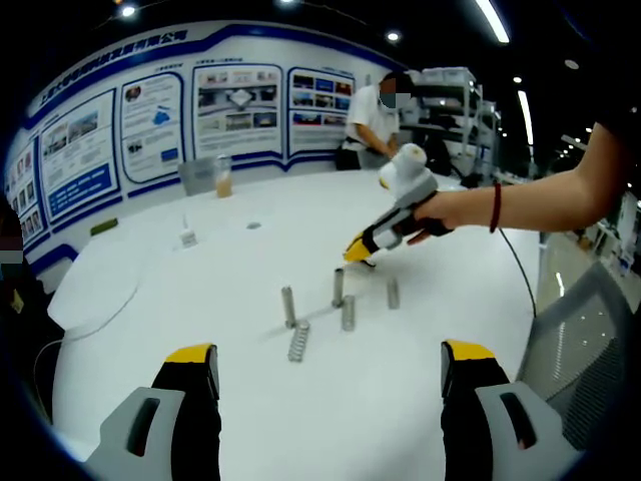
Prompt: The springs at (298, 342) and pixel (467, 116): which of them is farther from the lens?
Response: Pixel (467, 116).

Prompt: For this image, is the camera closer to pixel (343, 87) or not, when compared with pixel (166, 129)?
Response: No.

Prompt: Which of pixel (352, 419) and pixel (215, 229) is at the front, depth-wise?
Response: Pixel (352, 419).

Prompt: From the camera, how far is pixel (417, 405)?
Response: 15.1 centimeters.

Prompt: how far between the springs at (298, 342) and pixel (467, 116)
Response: 236.4 centimeters.

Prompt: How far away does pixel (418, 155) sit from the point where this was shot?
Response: 24.0 centimeters.

